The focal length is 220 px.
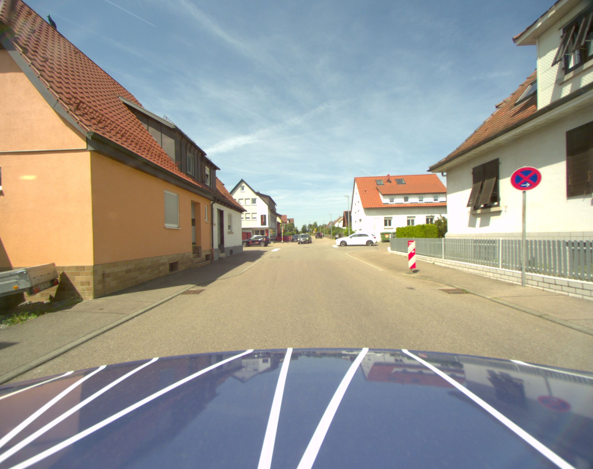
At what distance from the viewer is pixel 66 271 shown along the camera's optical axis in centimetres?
517

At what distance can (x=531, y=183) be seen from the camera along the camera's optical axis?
567cm

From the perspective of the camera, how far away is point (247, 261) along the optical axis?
14.0 meters

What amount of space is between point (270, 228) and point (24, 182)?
38.6 m

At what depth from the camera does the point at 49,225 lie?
5.18 m

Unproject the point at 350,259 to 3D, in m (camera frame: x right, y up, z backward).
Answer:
(3.36, -1.55, -14.15)

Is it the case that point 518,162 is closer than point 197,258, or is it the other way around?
point 518,162

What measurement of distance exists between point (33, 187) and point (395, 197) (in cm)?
3081

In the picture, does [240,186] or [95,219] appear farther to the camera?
[240,186]

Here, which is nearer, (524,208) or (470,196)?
(524,208)

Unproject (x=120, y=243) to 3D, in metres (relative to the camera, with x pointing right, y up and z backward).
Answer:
(-4.97, -0.27, -6.17)

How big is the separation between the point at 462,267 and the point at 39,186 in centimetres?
1260

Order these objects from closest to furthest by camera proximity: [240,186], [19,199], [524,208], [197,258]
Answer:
[19,199]
[524,208]
[197,258]
[240,186]

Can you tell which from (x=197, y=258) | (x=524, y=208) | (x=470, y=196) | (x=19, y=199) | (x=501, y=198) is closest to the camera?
(x=19, y=199)

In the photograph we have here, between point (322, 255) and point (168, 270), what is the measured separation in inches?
409

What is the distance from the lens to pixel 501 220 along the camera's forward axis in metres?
7.80

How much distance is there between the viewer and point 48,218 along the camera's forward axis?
17.0ft

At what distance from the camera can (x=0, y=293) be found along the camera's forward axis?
12.8ft

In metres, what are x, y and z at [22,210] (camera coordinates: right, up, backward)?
(-6.57, 0.58, -5.18)

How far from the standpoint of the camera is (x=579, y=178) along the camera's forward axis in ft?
18.4

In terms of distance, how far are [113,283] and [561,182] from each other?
1205 cm

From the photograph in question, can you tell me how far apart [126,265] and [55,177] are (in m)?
2.65

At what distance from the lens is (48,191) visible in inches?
203
